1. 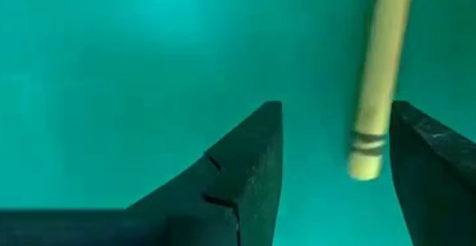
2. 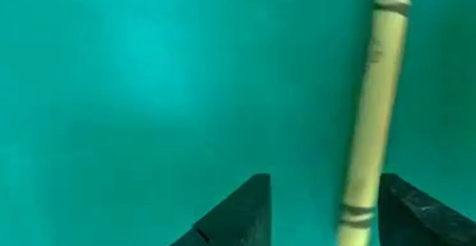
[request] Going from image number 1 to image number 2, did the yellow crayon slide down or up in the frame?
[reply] down
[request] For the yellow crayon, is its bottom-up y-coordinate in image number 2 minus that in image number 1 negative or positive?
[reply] negative
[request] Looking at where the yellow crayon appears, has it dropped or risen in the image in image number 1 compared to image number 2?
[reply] risen
